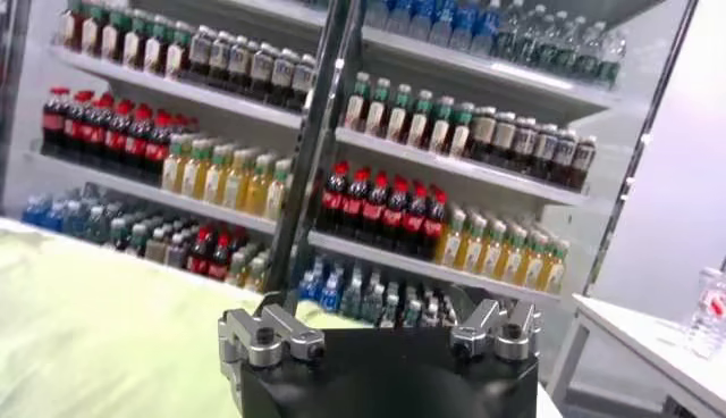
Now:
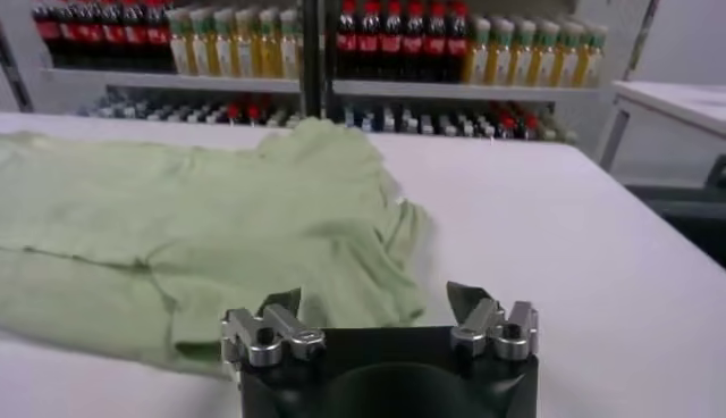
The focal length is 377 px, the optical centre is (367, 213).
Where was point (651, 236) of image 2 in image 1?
out of view
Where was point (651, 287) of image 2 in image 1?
out of view
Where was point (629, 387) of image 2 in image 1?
out of view
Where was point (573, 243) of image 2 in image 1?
out of view
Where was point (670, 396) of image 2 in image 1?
out of view
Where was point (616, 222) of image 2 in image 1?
out of view
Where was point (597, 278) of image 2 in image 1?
out of view
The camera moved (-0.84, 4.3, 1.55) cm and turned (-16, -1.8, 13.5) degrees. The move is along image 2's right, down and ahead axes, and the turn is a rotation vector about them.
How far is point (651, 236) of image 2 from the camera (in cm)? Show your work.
Match in image 1: out of view, so can't triangulate
Depth ~ 37.4 cm
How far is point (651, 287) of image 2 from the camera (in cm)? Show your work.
Match in image 1: out of view, so can't triangulate
Depth ~ 30.8 cm
